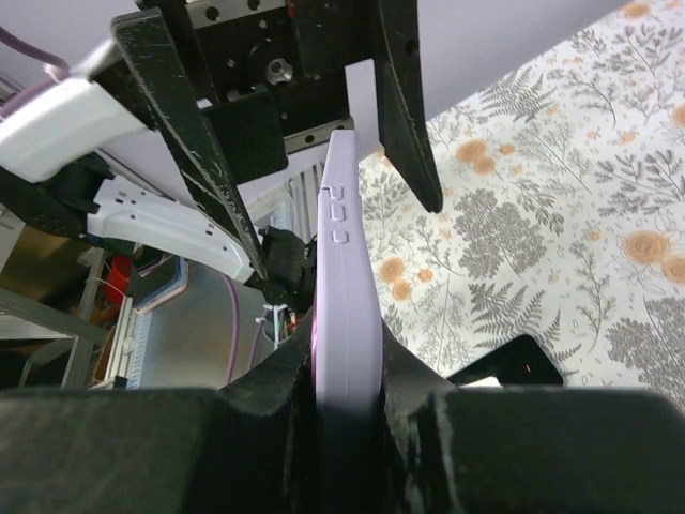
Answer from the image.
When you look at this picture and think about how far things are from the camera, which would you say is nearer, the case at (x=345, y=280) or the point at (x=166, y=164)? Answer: The case at (x=345, y=280) is closer.
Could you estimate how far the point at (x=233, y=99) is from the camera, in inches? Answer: 8.7 in from the camera.
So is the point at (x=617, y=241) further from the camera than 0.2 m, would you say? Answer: yes
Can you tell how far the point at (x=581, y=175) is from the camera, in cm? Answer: 51.9 cm or so.
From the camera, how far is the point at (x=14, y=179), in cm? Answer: It's about 40.2 cm away.
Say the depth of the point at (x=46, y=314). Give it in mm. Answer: It's about 2099 mm away.
